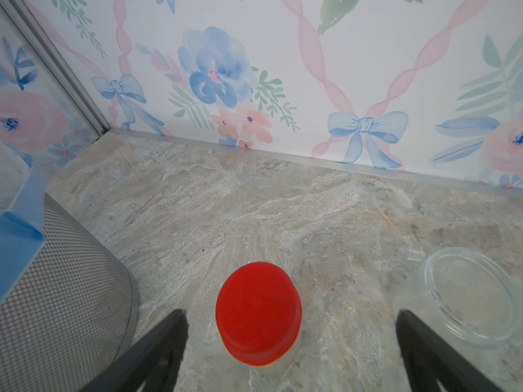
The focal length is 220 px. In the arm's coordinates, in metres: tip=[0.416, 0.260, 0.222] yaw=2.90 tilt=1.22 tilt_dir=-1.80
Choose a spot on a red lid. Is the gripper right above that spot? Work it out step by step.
Red lid: at (259, 305)
Going straight down, the gripper lands at: (302, 380)
Offset right in the picture ≈ -0.032 m
Offset up in the picture ≈ 0.032 m
Picture right, in the arm's axes = (cos(yaw), sin(yaw)) = (cos(2.90), sin(2.90)) = (-0.971, 0.239)
Picture up, in the arm's axes = (-sin(yaw), cos(yaw)) = (-0.239, -0.971)
Move = offset right · picture right + offset up · picture up = -0.032 · (-0.971, 0.239) + 0.032 · (-0.239, -0.971) = (0.023, -0.039) m
New position = tip + move = (0.416, 0.260) + (0.023, -0.039) = (0.439, 0.221) m
Length of the move = √(0.023² + (-0.039)²) = 0.045 m
Lined up (within 0.02 m)? 0.045 ≥ 0.02, so no
